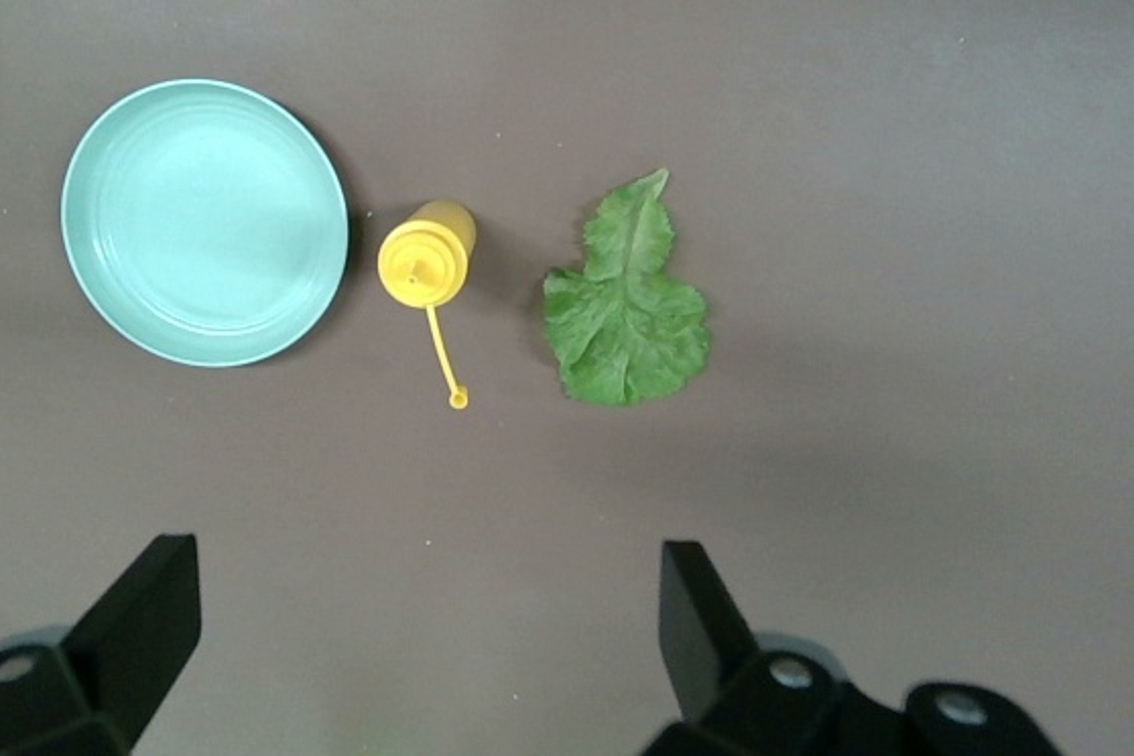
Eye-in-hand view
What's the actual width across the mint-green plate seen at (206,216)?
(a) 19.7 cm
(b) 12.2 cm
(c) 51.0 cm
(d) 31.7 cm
(a)

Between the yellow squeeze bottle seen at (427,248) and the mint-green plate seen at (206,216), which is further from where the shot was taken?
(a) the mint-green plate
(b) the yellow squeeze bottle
(a)

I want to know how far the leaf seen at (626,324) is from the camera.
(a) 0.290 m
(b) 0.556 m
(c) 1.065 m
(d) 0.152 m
(b)

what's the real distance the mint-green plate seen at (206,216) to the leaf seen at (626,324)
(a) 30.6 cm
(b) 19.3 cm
(a)

